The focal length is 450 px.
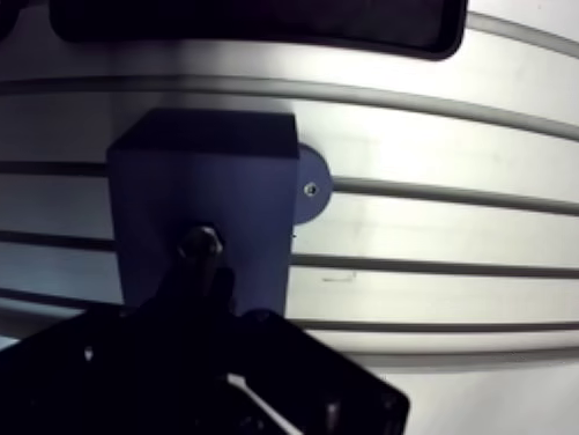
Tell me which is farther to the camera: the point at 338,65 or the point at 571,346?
the point at 571,346

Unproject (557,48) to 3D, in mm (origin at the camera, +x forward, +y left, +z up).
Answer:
(206, -153, 98)

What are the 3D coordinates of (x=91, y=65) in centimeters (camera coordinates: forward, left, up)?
(20.6, 10.3, 8.0)

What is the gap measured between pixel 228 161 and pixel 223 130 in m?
0.032

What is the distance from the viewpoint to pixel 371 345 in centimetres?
29.5

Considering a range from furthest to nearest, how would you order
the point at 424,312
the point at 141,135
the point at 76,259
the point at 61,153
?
the point at 424,312, the point at 76,259, the point at 61,153, the point at 141,135

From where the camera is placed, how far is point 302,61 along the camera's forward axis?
0.209 meters

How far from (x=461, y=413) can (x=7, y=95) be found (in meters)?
0.397

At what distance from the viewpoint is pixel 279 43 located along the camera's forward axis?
0.192 meters

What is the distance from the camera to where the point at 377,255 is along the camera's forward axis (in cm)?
25.9

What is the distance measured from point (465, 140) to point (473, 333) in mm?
147

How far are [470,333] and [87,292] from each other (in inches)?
10.63

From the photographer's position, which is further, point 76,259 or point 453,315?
point 453,315

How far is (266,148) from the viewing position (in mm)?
169

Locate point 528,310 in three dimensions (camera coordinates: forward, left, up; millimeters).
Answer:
(284, -175, -67)

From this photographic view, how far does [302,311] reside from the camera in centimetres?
27.9

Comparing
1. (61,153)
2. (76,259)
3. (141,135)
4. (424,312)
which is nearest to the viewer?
(141,135)

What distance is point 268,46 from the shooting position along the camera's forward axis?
0.674 ft

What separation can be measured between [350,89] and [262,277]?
10.7 cm

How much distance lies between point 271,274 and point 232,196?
3.7 cm

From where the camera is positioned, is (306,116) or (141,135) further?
(306,116)

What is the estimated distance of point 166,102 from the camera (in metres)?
0.217

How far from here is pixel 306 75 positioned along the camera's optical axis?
0.213 metres
